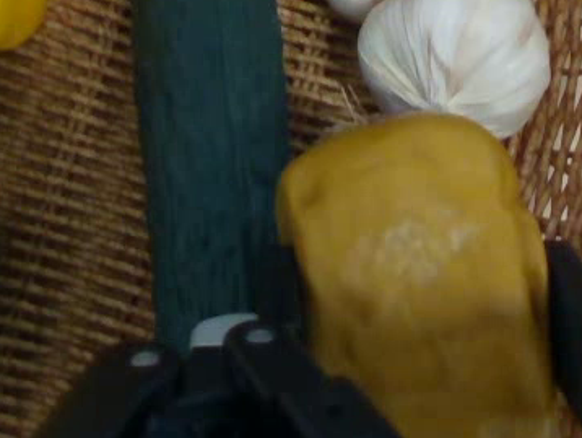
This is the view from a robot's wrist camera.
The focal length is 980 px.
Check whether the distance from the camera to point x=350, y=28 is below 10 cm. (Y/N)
N.
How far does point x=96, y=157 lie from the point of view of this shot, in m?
About 0.285 m.
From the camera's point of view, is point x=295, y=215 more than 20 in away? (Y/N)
N.
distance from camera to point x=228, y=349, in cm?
About 14.6 cm.
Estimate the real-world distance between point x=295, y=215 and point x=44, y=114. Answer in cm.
About 12.6 cm.
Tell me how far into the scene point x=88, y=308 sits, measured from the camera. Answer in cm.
About 28.0 cm.
